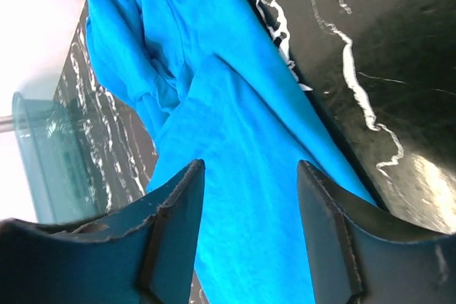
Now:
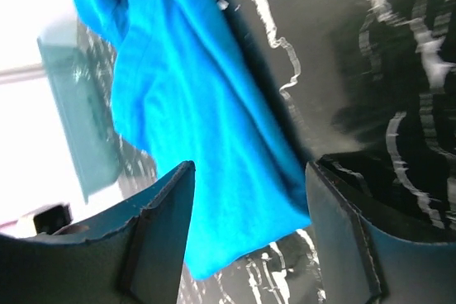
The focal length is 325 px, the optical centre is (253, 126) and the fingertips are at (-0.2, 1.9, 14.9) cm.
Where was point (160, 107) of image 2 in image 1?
[212, 175]
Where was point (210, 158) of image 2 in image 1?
[287, 226]
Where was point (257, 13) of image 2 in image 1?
[354, 99]
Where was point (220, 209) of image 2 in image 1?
[296, 278]
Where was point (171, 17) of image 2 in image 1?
[240, 93]
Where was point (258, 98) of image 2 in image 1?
[345, 168]
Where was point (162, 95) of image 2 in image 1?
[216, 163]
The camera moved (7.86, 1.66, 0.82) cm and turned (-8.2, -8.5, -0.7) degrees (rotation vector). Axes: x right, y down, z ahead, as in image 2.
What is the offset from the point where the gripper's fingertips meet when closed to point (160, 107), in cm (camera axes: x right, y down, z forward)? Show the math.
Match in image 1: (212, 175)
Lens distortion: small
Corrected for the turn = (212, 175) rotated by (8.2, 8.5, 0.7) degrees = (260, 128)
Shift in x = 260 - 160 = 100 px
Pixels from centre = 260 - 253 = 7 px
Depth = (focal length * move right - pixels from centre * move ahead) / shift = (325 * 7.86 - 7 * 0.82) / 100 = (2554.5 - 5.74) / 100 = 2548.76 / 100 = 25.5 cm
Right of the camera = (x - centre x) * depth / focal length = (160 - 253) * 25.5 / 325 = -7.3 cm
Down from the camera = (y - centre y) * depth / focal length = (107 - 126) * 25.5 / 325 = -1.5 cm
Offset = (right, down, depth) - fingertips = (-7.3, -1.5, 25.5) - (-0.2, 1.9, 14.9) = (-7.1, -3.4, 10.6) cm
Between the fingers? no
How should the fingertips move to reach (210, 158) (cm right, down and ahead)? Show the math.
Match in image 1: (287, 226)
Lens distortion: small
Corrected for the turn = (287, 226) rotated by (8.2, 8.5, 0.7) degrees = (334, 179)
Shift in x = 334 - 210 = 124 px
Pixels from centre = 334 - 253 = 81 px
Depth = (focal length * move right - pixels from centre * move ahead) / shift = (325 * 7.86 - 81 * 0.82) / 124 = (2554.5 - 66.42) / 124 = 2488.08 / 124 = 20.1 cm
Right of the camera = (x - centre x) * depth / focal length = (210 - 253) * 20.1 / 325 = -2.7 cm
Down from the camera = (y - centre y) * depth / focal length = (158 - 126) * 20.1 / 325 = 2.0 cm
Offset = (right, down, depth) - fingertips = (-2.7, 2.0, 20.1) - (-0.2, 1.9, 14.9) = (-2.5, 0.1, 5.2) cm
Between the fingers? no
